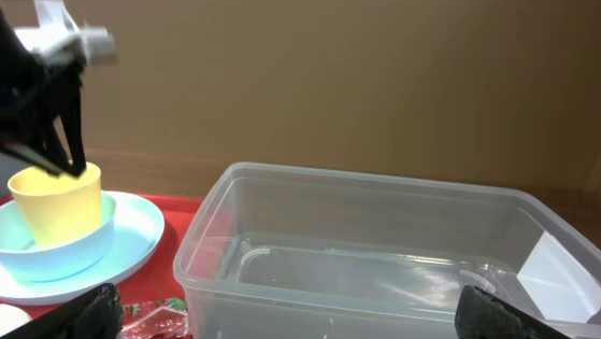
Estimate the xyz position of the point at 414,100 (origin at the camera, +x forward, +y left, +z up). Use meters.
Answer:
(0.576, -0.185, 0.112)

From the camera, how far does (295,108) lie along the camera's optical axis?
0.589 metres

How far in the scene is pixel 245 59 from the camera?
557mm

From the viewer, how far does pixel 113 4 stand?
1.731ft

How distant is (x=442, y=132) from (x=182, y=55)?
1.475ft

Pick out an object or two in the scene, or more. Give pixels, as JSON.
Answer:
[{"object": "pale blue bowl", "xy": [13, 251]}, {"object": "clear plastic tub", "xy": [378, 180]}]

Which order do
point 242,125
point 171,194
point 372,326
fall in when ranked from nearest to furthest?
point 372,326, point 171,194, point 242,125

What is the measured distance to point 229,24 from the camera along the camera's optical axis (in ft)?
1.755

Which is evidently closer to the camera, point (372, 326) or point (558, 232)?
point (372, 326)

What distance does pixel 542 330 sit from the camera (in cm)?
6.9

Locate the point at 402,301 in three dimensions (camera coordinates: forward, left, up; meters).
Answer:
(0.342, -0.099, -0.129)

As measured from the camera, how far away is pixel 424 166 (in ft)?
2.053

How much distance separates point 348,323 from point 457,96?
0.469m

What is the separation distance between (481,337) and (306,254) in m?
0.316

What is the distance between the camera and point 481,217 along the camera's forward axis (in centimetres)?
36.7

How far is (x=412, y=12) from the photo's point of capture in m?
0.520

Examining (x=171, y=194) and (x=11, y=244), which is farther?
(x=171, y=194)

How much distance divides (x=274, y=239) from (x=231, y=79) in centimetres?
29.7
